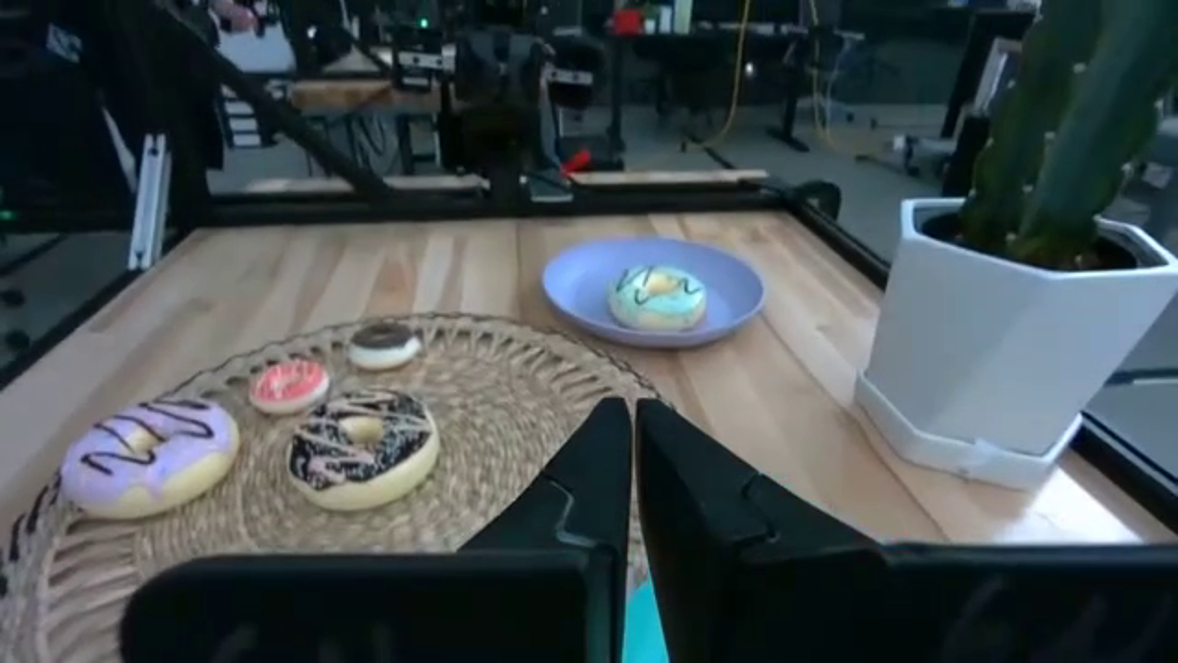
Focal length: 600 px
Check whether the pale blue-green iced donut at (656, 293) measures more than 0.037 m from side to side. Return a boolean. True
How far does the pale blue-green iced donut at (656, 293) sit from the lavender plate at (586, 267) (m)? 0.108 m
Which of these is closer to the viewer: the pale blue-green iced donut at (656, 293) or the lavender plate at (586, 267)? The pale blue-green iced donut
